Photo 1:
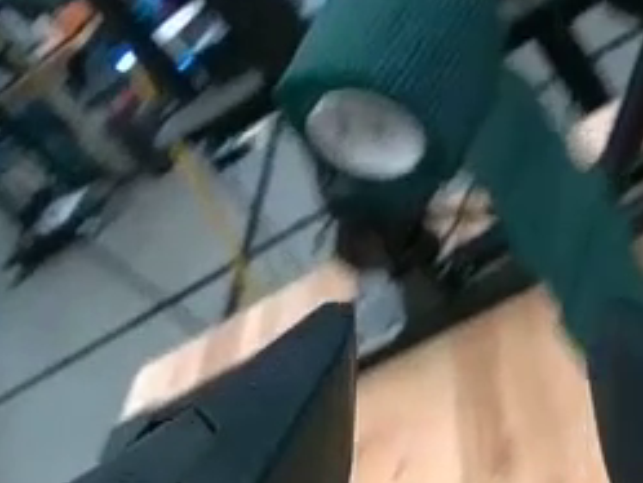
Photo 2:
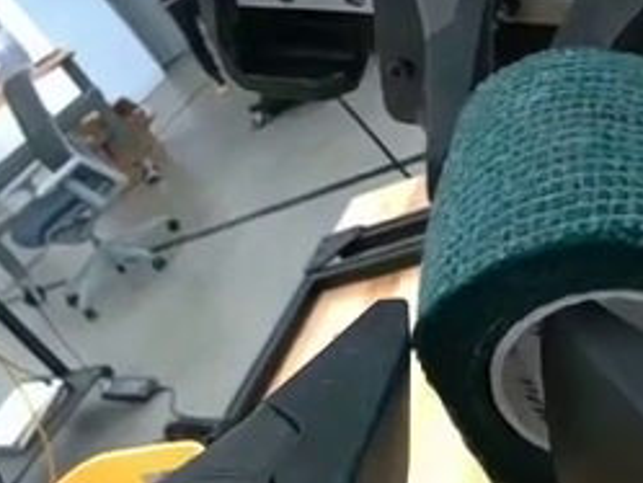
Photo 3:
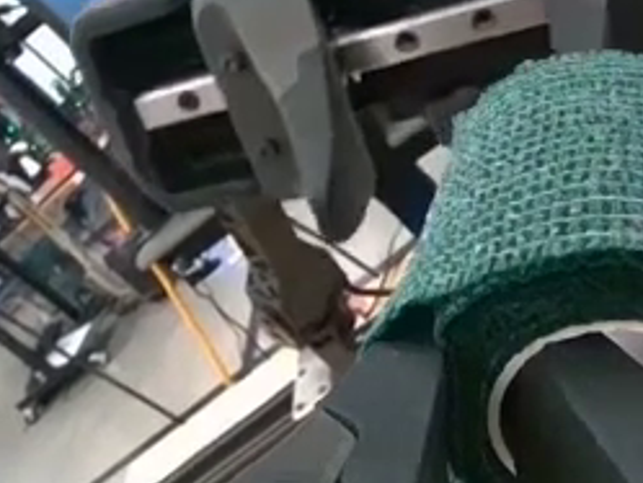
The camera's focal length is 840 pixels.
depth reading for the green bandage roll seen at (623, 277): 8.6 cm
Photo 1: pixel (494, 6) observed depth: 21.6 cm
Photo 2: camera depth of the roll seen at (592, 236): 9.6 cm
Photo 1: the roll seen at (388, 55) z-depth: 19.7 cm
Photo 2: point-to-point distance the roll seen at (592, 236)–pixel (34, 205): 393.5 cm
